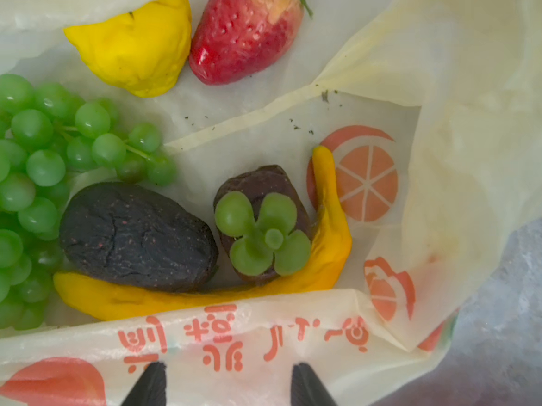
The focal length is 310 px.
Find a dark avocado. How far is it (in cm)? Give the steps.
Position in the image: (139, 238)
Edges: (60, 225), (217, 247)
Apparent size = √((217 - 60)² + (247 - 225)²) = 159 px
True size ≈ 8.3 cm
Depth = focal length × true size / apparent size = 310 × 8.3 / 159 = 16.2 cm
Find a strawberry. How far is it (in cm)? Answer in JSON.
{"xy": [246, 26], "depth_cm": 16.8}
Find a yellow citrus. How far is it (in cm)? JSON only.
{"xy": [139, 46], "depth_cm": 15.3}
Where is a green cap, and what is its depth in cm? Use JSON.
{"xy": [259, 222], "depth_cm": 14.9}
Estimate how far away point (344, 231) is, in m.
0.18
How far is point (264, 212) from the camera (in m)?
0.15
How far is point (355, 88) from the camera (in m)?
0.21
